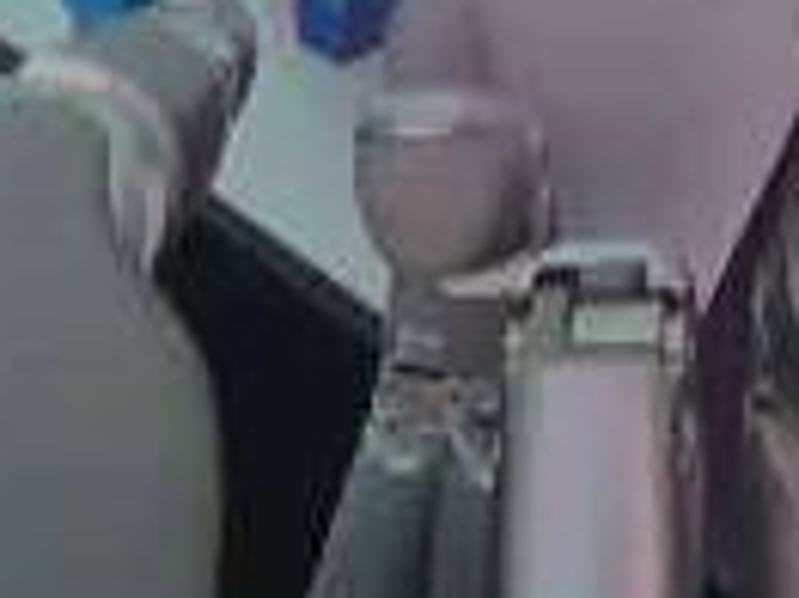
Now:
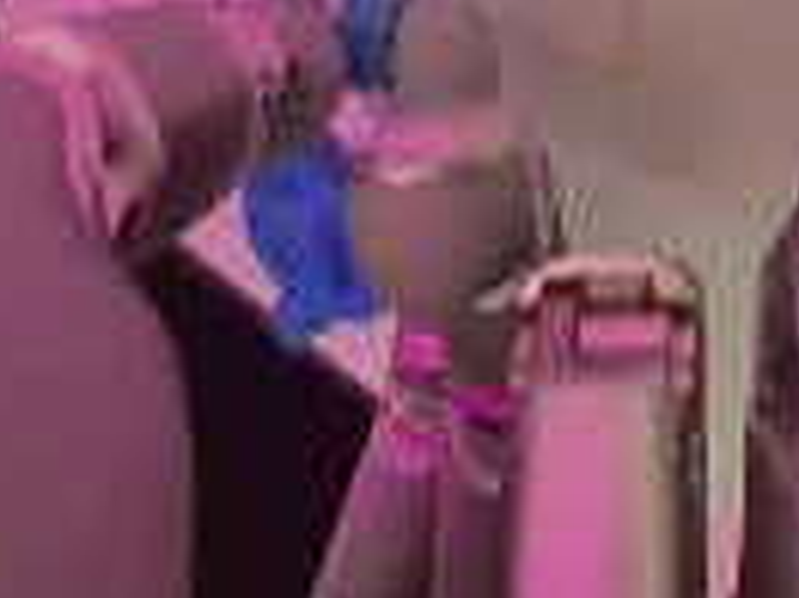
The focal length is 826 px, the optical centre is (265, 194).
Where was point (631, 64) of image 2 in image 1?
out of view
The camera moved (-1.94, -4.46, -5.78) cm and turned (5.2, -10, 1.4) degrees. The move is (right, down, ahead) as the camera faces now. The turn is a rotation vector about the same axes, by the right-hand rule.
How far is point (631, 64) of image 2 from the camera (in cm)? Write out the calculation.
In image 1: out of view, so can't triangulate
Depth by eye ≈ 13.7 cm
